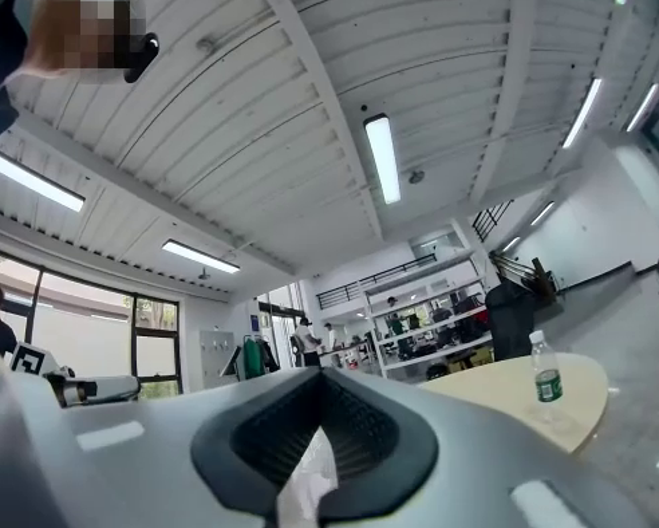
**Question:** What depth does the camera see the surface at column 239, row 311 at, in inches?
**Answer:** 199.0 in

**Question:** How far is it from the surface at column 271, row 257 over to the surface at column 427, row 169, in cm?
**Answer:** 290.4 cm

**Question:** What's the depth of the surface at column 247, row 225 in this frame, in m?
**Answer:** 2.673 m

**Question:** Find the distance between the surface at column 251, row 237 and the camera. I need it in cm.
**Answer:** 294.5 cm

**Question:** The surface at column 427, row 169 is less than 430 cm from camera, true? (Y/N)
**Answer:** Y

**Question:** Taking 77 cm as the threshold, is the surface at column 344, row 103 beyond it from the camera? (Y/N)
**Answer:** Y

